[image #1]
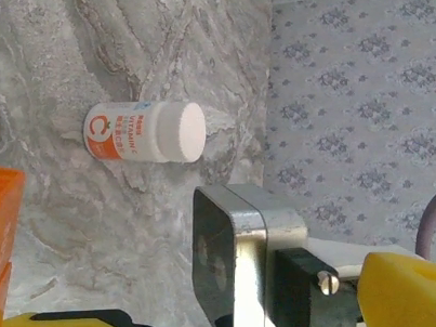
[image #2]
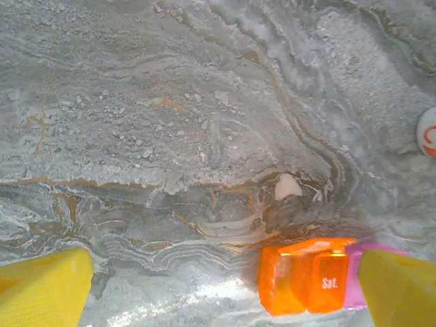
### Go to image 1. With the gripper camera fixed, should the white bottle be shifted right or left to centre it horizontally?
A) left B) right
B

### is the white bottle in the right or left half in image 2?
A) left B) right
B

